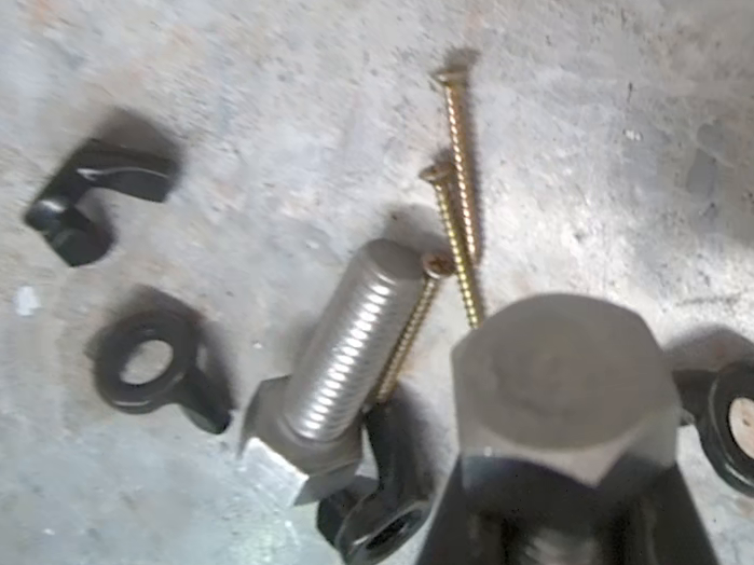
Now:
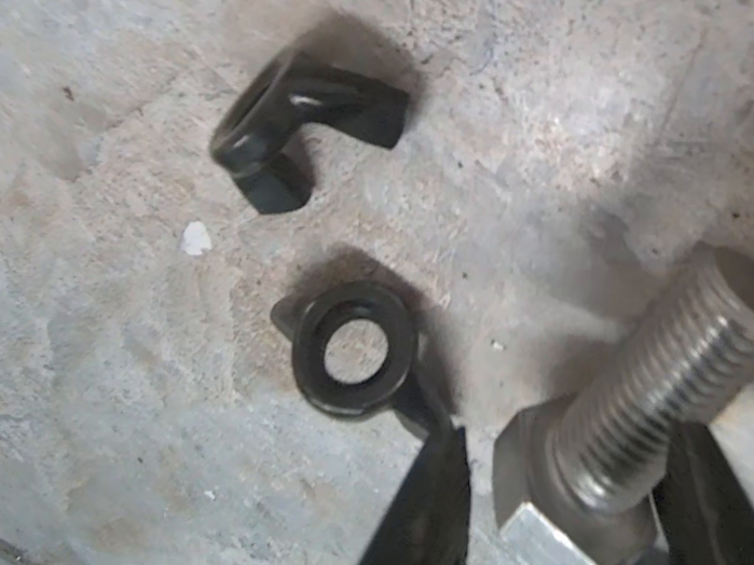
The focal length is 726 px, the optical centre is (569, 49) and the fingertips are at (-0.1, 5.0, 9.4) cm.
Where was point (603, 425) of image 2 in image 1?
[315, 375]
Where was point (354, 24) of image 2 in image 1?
[133, 115]
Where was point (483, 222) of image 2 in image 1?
[237, 250]
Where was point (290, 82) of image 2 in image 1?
[81, 160]
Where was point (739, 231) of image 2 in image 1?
[398, 228]
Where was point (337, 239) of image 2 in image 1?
[135, 281]
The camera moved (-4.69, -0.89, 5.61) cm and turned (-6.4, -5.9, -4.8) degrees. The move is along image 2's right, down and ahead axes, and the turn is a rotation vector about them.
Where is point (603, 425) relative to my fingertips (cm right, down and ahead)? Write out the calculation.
Match in image 1: (315, 375)
Lens distortion: small
Corrected for the turn = (315, 375) rotated by (6.4, 5.9, 4.8) degrees = (384, 256)
Parallax in x = 384 - 603 = -219 px
Pixels from centre = 384 - 569 = -185 px
Depth = (focal length * move right - pixels from centre * move ahead) / parallax = (726 * (-4.69) - (-185) * 5.61) / (-219) = (-3404.94 - (-1037.85)) / (-219) = -2367.09 / (-219) = 10.8 cm
Right of the camera: about 0.5 cm
Down from the camera: about 5.2 cm
Offset = (right, down, depth) - fingertips = (0.5, 5.2, 10.8) - (-0.1, 5.0, 9.4) = (0.6, 0.2, 1.4) cm
If I closed now, would that point be between the fingertips? maybe
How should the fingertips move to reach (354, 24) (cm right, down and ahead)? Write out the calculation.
Match in image 1: (133, 115)
Lens distortion: small
Corrected for the turn = (133, 115) rotated by (6.4, 5.9, 4.8) degrees = (229, 1)
Parallax in x = 229 - 354 = -125 px
Pixels from centre = 229 - 569 = -340 px
Depth = (focal length * move right - pixels from centre * move ahead) / parallax = (726 * (-4.69) - (-340) * 5.61) / (-125) = (-3404.94 - (-1907.4)) / (-125) = -1497.54 / (-125) = 12.0 cm
Right of the camera = (x - centre x) * depth / focal length = (354 - 569) * 12.0 / 726 = -3.6 cm
Down from the camera = (y - centre y) * depth / focal length = (24 - 49) * 12.0 / 726 = -0.4 cm
Offset = (right, down, depth) - fingertips = (-3.6, -0.4, 12.0) - (-0.1, 5.0, 9.4) = (-3.5, -5.4, 2.6) cm
If I closed now, would that point be between the fingertips? no
